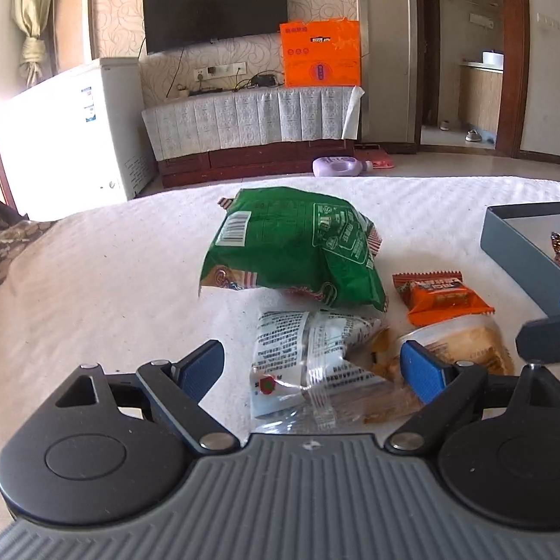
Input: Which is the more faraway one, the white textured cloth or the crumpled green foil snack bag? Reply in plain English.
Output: The white textured cloth, by depth.
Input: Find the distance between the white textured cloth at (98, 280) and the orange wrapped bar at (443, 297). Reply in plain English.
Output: approx 30.2 cm
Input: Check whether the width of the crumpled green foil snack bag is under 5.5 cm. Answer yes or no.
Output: no
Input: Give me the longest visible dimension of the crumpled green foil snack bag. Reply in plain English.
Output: It's about 10.0 cm long.
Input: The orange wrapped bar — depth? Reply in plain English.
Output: Close to 18.8 cm.
